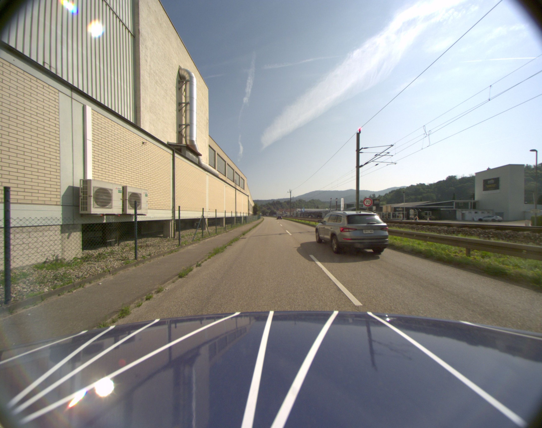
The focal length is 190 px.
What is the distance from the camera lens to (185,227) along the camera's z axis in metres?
15.3

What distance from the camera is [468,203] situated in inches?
2242

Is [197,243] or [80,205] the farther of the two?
[197,243]

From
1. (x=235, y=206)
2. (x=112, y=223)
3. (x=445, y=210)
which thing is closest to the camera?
(x=112, y=223)

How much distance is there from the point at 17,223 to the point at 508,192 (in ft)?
267

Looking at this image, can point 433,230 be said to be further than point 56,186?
Yes

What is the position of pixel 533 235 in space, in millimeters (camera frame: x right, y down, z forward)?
(10756, 788, 7814)

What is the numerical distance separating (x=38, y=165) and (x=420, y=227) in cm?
1909

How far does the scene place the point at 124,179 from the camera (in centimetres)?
707

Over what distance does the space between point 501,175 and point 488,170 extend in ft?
12.0

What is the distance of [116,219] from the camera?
629 cm

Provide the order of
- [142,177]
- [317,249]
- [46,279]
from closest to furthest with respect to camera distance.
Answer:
1. [46,279]
2. [142,177]
3. [317,249]

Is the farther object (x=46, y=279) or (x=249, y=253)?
(x=249, y=253)

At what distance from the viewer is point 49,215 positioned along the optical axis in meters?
4.80

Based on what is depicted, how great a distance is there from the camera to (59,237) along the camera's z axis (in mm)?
5038

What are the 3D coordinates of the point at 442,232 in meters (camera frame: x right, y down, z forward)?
(10.10, 0.94, 11.26)

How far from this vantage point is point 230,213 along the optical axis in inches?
888

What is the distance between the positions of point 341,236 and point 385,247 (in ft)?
5.67

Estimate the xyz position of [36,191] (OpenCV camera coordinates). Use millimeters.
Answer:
(-5604, -585, 4527)

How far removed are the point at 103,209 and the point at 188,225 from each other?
10.3 m

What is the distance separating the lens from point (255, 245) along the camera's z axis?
10.6 m

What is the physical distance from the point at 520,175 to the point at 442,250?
244ft

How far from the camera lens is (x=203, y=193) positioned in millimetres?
14485
